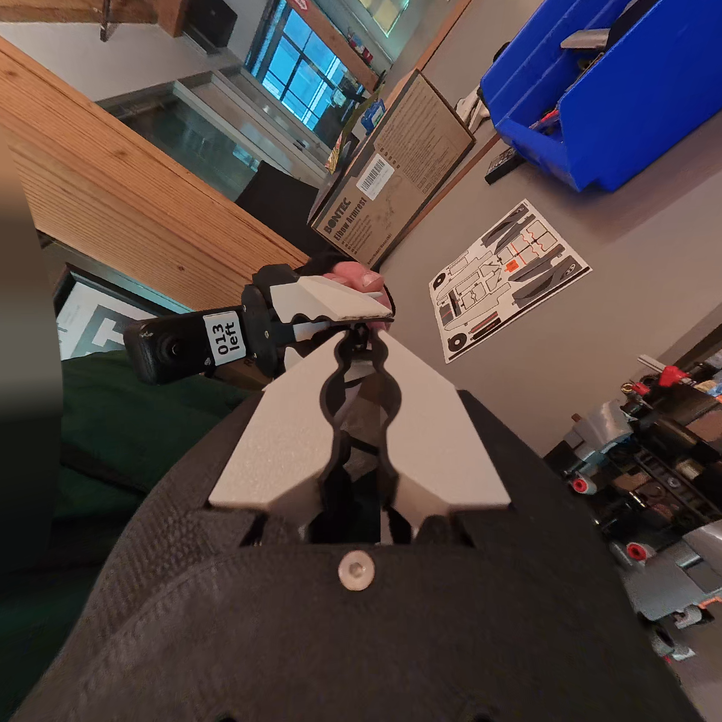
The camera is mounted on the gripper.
> What is the depth value of pixel <414, 333>? Tell me briefly.
Roughly 16.2 inches.
> Give an estimate of the distance between pixel <334, 95> and pixel <616, 123>. Answer in a sentence.
I get 244.4 inches.
> Pixel <580, 221>: less than 17 inches from camera?
Yep.
> What margin of depth does pixel <361, 494> have over pixel <386, 510>? Tell me briefly.
Looks like 2.4 inches.
> What's the 3D distance pixel <386, 510> to pixel <713, 712>? Tell me briefly.
About 8.4 inches apart.
> Depth check: which is nearer the camera, pixel <713, 712> or pixel <616, 123>? Tell me briefly.
Looks like pixel <713, 712>.
> depth from camera for pixel <334, 95>
Tell me briefly.
About 191.2 inches.
> Pixel <414, 333> to pixel <580, 221>, how far? Tell me briefly.
About 8.1 inches apart.
